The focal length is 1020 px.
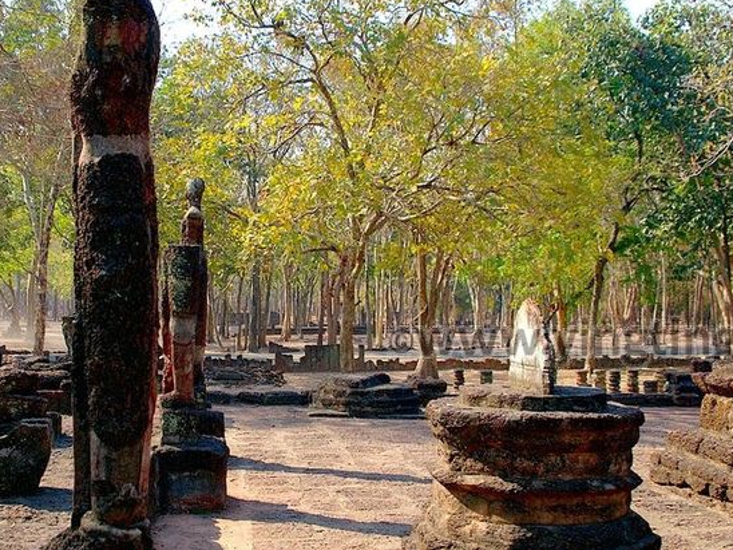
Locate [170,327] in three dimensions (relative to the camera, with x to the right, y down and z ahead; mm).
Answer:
(-1713, 456, 8854)

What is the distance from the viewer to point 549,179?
18.7 meters

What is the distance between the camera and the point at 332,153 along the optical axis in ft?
60.5

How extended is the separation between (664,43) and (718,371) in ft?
62.5

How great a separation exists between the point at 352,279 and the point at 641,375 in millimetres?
6051

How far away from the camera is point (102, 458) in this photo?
3456 mm

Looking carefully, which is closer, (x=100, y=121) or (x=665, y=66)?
(x=100, y=121)

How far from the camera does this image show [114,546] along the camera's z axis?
3352 millimetres

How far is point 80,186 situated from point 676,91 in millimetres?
24624

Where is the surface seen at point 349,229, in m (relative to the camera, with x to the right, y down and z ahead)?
(-0.34, -0.90, 20.19)

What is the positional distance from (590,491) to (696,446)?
13.8ft

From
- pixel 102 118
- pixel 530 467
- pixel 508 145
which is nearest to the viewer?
pixel 102 118

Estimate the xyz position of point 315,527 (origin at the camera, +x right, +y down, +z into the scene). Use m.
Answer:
(-0.37, 1.80, 7.33)

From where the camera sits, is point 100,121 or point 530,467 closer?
point 100,121

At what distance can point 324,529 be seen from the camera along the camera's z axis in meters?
7.30

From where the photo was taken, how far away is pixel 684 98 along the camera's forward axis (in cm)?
2616

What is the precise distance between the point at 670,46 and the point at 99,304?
1002 inches

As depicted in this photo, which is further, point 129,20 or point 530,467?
point 530,467

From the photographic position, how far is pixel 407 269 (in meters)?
29.2

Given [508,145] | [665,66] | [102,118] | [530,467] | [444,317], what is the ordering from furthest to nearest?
1. [444,317]
2. [665,66]
3. [508,145]
4. [530,467]
5. [102,118]

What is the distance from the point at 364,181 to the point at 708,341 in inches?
922

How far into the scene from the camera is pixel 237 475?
9.43 m

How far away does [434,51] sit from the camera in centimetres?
1906
